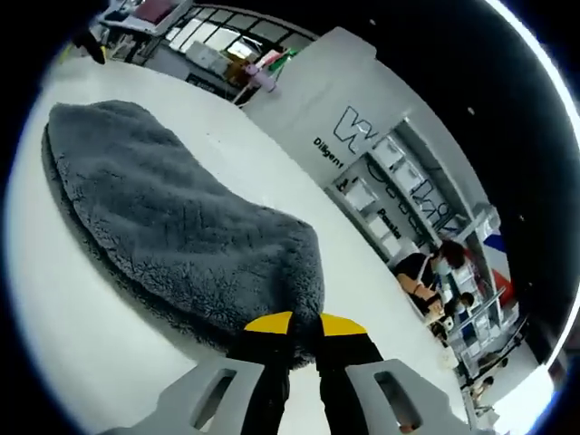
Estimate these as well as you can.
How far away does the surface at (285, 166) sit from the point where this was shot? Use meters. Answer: I'd say 0.650 meters.
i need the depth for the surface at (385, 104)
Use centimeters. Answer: 206.7 centimeters or so.
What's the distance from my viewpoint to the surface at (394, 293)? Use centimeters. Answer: It's about 63.8 centimeters away.
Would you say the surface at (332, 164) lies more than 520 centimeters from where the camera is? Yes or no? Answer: No.
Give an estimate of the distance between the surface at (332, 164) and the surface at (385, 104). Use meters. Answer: Just about 1.196 meters.
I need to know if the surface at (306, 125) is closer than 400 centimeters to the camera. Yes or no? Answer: Yes.
